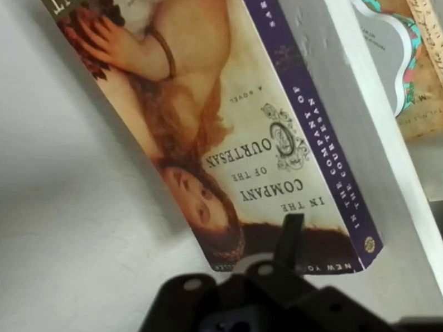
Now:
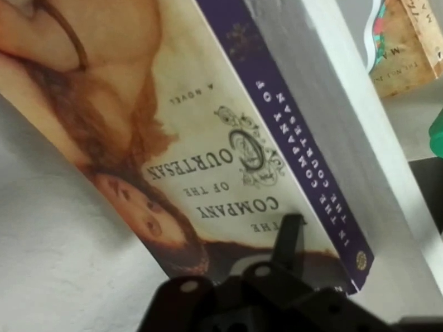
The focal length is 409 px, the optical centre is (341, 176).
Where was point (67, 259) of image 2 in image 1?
[130, 247]
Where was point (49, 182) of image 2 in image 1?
[126, 182]
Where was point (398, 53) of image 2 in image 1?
[425, 100]
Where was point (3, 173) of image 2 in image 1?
[95, 170]
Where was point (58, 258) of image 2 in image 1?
[124, 245]
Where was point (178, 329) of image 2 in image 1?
on the gripper
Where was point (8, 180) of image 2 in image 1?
[97, 176]
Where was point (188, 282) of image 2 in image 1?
on the gripper
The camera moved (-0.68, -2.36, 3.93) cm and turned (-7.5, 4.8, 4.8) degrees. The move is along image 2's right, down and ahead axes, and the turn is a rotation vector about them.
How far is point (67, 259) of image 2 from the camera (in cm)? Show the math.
Match in image 1: (130, 247)
Lens distortion: small
With the camera's turn undone = (130, 247) rotated by (7.5, -4.8, -4.8) degrees = (94, 214)
Parallax in y = 214 - 259 = -45 px
Pixels from centre = 214 - 176 = 38 px
Depth = (focal length * move down - pixels from centre * move ahead) / parallax = (409 * (-2.36) - 38 * 3.93) / (-45) = (-965.24 - 149.34) / (-45) = -1114.58 / (-45) = 24.8 cm
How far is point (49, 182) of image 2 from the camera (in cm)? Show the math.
Match in image 1: (126, 182)
Lens distortion: small
With the camera's turn undone = (126, 182) rotated by (7.5, -4.8, -4.8) degrees = (78, 148)
Parallax in y = 148 - 182 = -34 px
Pixels from centre = 148 - 176 = -28 px
Depth = (focal length * move down - pixels from centre * move ahead) / parallax = (409 * (-2.36) - (-28) * 3.93) / (-34) = (-965.24 - (-110.04)) / (-34) = -855.2 / (-34) = 25.2 cm
